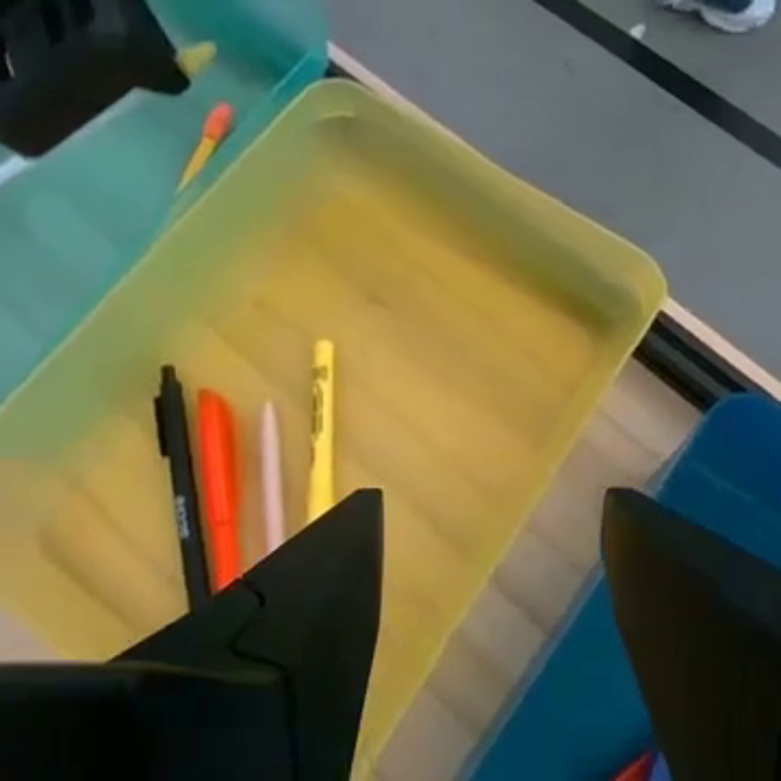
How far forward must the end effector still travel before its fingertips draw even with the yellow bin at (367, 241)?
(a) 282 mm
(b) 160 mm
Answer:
(a) 282 mm
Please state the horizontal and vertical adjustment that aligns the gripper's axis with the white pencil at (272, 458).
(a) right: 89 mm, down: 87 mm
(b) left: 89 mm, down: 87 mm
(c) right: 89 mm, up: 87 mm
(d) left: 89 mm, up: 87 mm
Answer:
(b) left: 89 mm, down: 87 mm
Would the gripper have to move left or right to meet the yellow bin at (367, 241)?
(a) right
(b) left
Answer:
(b) left
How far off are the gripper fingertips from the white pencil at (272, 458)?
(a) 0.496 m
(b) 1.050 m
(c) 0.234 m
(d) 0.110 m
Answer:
(c) 0.234 m
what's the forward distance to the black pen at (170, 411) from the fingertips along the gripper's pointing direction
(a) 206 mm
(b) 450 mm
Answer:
(a) 206 mm
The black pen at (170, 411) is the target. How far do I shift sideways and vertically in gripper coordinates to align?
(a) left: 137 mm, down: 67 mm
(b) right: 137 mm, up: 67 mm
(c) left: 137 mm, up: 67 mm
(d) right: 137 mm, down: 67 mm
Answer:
(a) left: 137 mm, down: 67 mm
